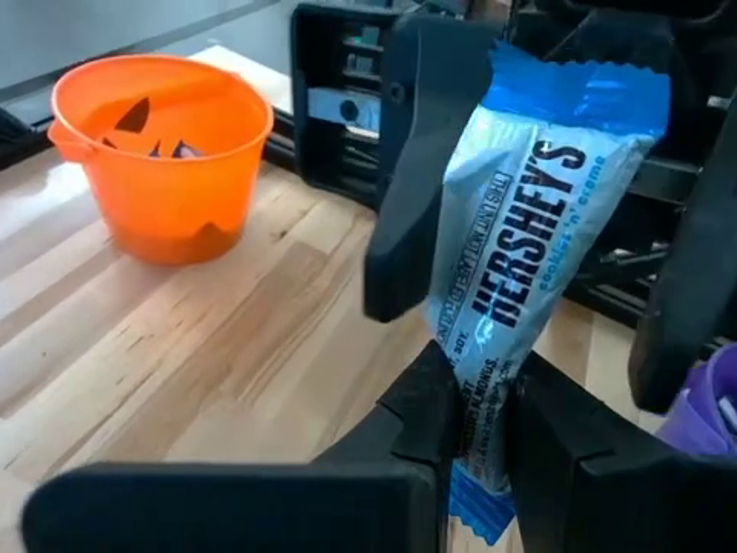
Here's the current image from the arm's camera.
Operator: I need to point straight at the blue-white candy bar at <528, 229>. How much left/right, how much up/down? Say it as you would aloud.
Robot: Right: one centimetre and up: four centimetres
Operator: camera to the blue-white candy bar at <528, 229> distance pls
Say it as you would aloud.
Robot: Eight centimetres
